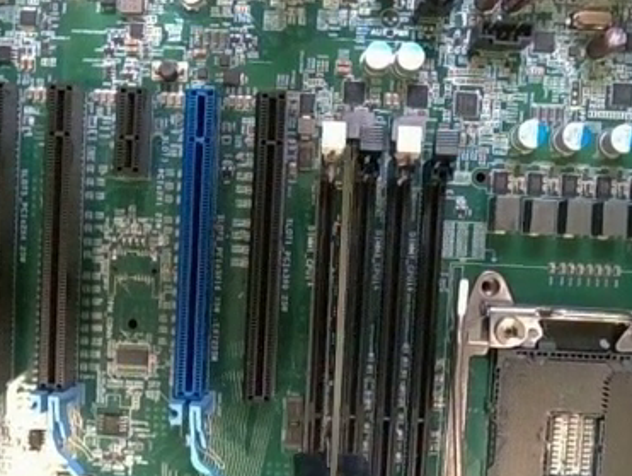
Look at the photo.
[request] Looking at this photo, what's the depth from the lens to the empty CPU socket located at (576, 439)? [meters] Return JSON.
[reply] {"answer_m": 0.202}
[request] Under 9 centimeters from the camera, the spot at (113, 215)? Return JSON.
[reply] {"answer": false}
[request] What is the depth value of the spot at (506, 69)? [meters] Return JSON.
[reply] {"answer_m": 0.205}
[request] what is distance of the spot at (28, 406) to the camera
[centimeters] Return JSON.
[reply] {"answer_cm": 19.7}
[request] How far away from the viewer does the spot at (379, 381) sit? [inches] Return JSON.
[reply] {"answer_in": 7.8}
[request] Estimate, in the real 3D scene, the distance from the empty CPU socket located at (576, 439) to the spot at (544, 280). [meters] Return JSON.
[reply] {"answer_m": 0.049}
